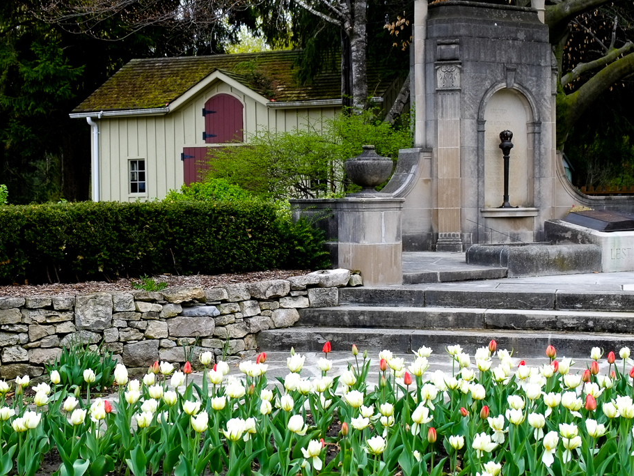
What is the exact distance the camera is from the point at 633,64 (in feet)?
49.2

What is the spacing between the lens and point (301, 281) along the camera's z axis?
27.2 feet

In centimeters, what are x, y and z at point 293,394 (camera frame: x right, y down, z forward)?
(-13, 86, 426)

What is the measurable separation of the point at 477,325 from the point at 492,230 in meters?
4.72

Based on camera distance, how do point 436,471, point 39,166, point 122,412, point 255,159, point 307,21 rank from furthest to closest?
point 39,166, point 307,21, point 255,159, point 122,412, point 436,471

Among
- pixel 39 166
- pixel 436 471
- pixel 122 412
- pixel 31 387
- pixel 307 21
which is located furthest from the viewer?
pixel 39 166

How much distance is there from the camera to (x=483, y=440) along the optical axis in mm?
3107

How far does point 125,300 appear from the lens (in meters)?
7.13

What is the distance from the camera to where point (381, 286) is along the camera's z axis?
28.9 feet

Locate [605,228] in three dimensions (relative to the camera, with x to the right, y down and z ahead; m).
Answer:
(4.14, -0.13, 11.05)

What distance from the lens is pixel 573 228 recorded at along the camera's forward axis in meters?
11.6

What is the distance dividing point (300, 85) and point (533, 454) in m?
17.2

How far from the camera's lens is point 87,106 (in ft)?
70.7

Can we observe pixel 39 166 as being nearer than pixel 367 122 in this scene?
No

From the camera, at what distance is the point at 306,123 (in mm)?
19180

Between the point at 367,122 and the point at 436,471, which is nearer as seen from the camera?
the point at 436,471

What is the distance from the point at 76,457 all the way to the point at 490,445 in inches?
74.3

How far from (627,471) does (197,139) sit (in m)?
18.2

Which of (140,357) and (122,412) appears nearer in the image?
(122,412)

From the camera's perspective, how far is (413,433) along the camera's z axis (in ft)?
11.7

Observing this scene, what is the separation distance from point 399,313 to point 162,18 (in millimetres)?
10881

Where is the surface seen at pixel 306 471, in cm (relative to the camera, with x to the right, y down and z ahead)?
(-4, 99, 328)

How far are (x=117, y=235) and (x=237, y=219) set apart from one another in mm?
1371
